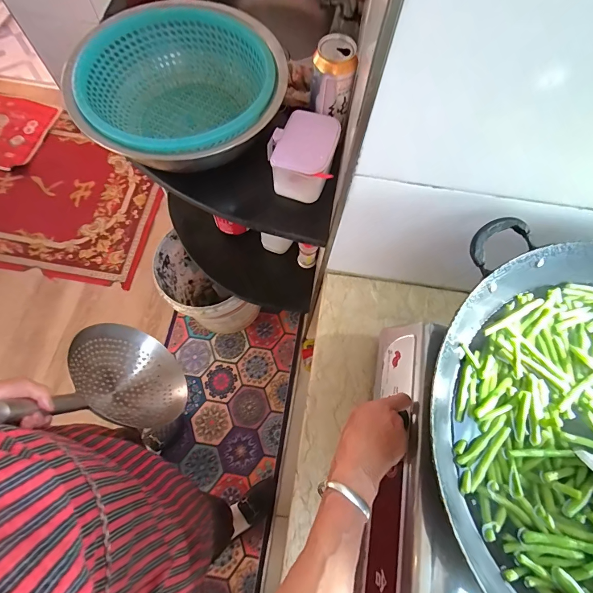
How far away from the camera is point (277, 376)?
4.008ft

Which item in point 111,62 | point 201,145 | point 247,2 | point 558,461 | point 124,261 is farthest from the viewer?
point 124,261

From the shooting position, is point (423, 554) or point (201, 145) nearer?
point (423, 554)

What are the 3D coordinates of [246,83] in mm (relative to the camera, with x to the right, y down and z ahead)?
(-96, -406, 663)

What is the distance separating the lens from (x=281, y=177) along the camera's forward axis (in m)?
0.567

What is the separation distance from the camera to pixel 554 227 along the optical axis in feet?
1.426

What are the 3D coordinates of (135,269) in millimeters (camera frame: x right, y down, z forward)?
(-637, -105, 1379)

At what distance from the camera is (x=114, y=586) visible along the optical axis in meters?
0.349

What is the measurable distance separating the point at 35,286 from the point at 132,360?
85.6 cm

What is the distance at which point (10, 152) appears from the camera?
5.035ft

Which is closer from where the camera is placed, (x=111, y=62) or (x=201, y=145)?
(x=201, y=145)

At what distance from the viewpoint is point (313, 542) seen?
319 mm

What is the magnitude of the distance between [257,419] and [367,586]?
2.551 feet

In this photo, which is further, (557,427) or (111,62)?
(111,62)

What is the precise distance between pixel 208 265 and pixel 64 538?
0.763 metres

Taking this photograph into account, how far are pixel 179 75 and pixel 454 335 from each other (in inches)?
27.02

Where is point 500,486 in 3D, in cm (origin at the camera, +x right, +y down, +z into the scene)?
(20.1, 18.7, 34.3)

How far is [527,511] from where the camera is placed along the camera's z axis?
0.332 metres

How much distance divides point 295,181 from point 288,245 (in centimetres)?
38.6

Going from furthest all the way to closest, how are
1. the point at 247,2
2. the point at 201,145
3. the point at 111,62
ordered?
the point at 247,2 > the point at 111,62 > the point at 201,145

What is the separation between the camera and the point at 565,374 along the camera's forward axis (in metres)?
0.385

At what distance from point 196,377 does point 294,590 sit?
3.295 ft

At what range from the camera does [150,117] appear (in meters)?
0.642
